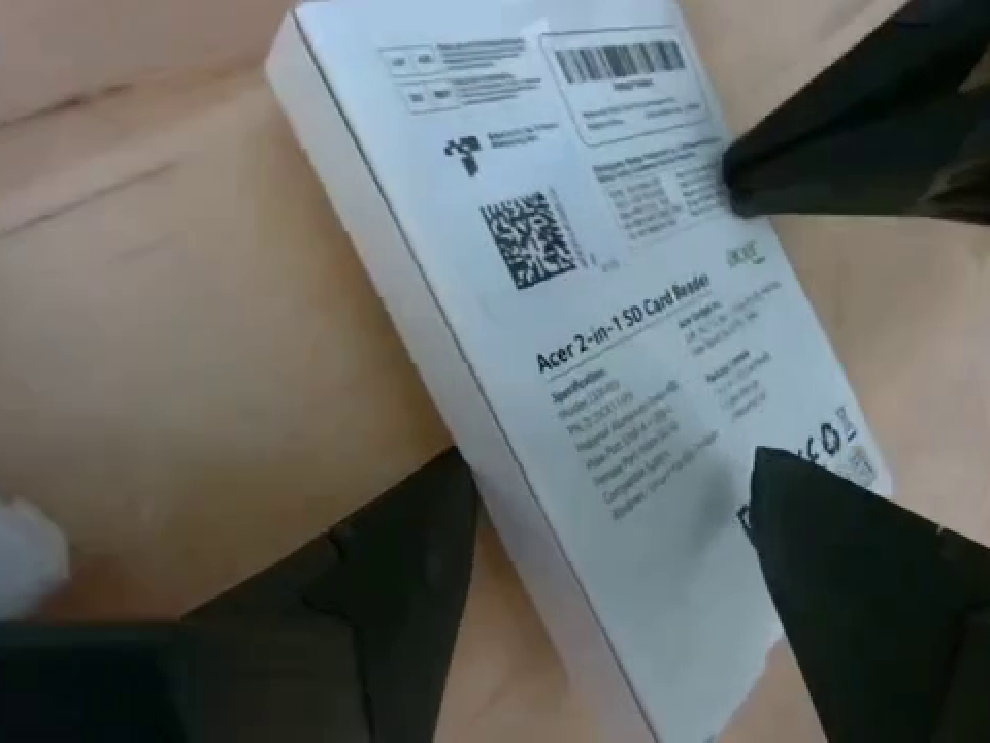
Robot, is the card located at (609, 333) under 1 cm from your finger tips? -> no
